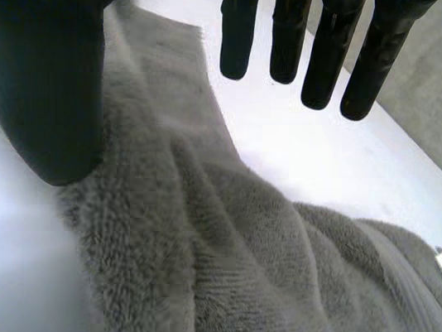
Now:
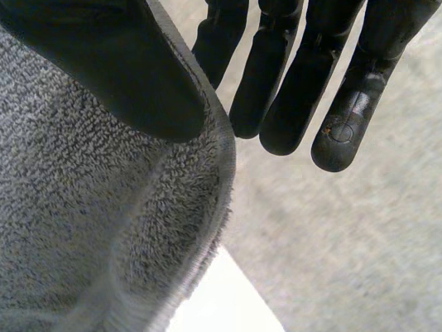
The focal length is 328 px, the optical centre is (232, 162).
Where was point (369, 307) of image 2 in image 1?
out of view
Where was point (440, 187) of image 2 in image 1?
out of view
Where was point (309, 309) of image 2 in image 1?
out of view
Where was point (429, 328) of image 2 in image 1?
out of view
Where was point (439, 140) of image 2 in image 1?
out of view
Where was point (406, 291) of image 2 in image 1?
out of view
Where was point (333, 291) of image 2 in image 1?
out of view
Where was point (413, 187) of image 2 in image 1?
out of view
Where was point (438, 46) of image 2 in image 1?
out of view
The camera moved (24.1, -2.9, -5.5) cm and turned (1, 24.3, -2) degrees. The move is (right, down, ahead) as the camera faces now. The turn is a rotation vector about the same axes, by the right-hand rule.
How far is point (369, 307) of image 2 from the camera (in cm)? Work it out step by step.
Match in image 1: out of view, so can't triangulate
Depth by eye ~ 70.5 cm
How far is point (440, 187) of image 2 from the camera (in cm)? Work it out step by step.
Match in image 1: out of view, so can't triangulate
Depth by eye ~ 63.6 cm
